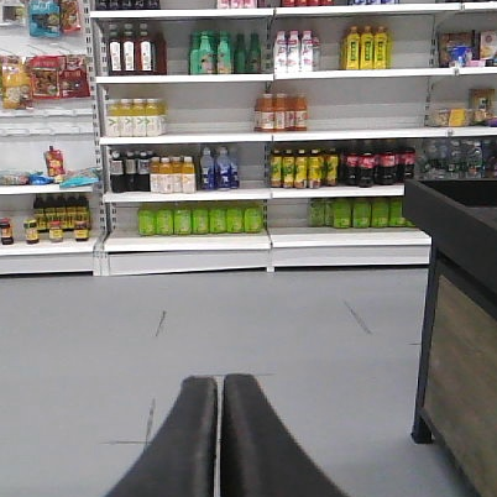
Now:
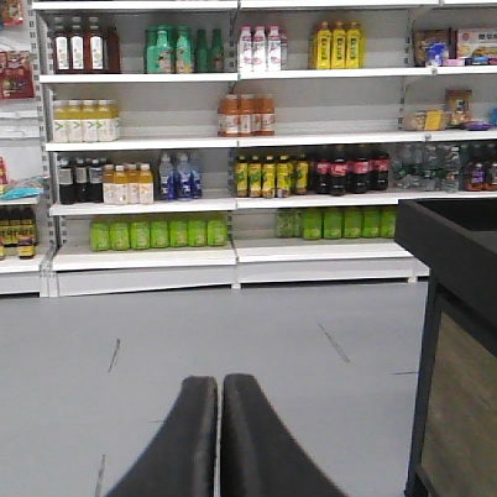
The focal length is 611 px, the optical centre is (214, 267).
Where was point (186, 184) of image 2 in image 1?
[224, 175]
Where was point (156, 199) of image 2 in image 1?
[197, 189]
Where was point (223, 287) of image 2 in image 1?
[258, 269]
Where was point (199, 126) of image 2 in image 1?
[237, 122]
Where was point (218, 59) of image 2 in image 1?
[255, 61]
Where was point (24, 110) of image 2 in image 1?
[80, 108]
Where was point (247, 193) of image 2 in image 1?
[281, 184]
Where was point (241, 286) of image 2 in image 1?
[275, 269]
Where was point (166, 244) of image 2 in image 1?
[206, 230]
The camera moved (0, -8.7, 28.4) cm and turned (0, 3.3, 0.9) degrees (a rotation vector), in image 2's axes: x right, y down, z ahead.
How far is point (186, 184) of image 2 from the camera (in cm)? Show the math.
Match in image 1: (224, 175)
Lens distortion: small
Without the rotation = (224, 175) rotated by (0, -3.3, -0.9) degrees = (187, 175)
Disparity in y = 175 - 184 = -9 px, too small to triangulate
Depth by eye ≈ 299.7 cm
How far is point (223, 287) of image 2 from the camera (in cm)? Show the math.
Match in image 1: (258, 269)
Lens distortion: small
Without the rotation = (258, 269) rotated by (0, -3.3, -0.9) degrees = (223, 269)
Disparity in y = 269 - 287 = -18 px
Pixels from centre = 269 - 267 = 2 px
Depth = (focal length * move down - pixels from centre * move ahead) / disparity = (611 * (-8.7) - 2 * 28.4) / (-18) = (-5315.7 - 56.8) / (-18) = -5372.5 / (-18) = 298.5 cm
